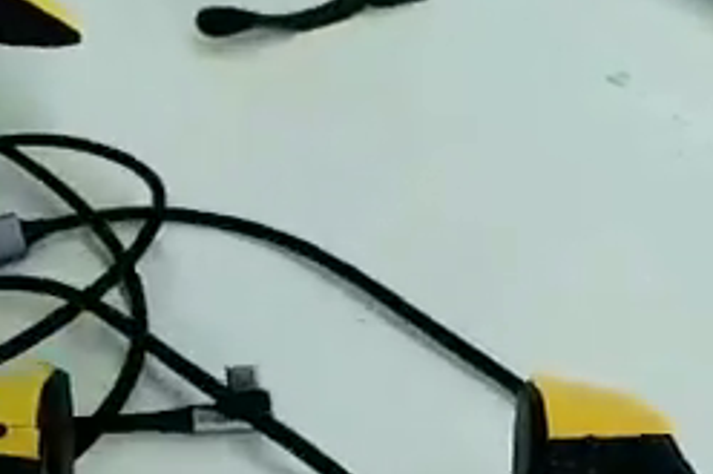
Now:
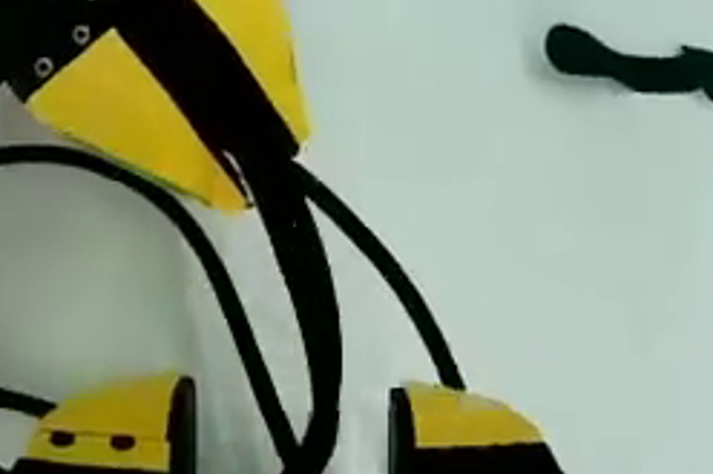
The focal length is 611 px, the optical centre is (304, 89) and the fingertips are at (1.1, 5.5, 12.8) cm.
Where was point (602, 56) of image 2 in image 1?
[257, 19]
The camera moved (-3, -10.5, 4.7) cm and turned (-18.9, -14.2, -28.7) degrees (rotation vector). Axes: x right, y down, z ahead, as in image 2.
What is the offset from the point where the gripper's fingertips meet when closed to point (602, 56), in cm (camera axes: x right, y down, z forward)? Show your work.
Match in image 1: (257, 19)
Lens distortion: large, but it has little effect on this depth
Corrected for the turn = (257, 19) rotated by (18.9, 14.2, 28.7) degrees = (507, -173)
Parallax in y = -173 - 56 = -229 px
Pixels from centre = -173 - 89 = -262 px
Depth = (focal length · move down - pixels from centre · move ahead) / parallax = (611 · (-10.5) - (-262) · 4.7) / (-229) = (-6415.5 - (-1231.4)) / (-229) = -5184.1 / (-229) = 22.6 cm
Right of the camera ≈ 12.0 cm
Down from the camera ≈ -1.4 cm
Offset = (right, down, depth) - fingertips = (12.0, -1.4, 22.6) - (1.1, 5.5, 12.8) = (10.9, -6.9, 9.8) cm
Would closing now pinch that exact spot? no
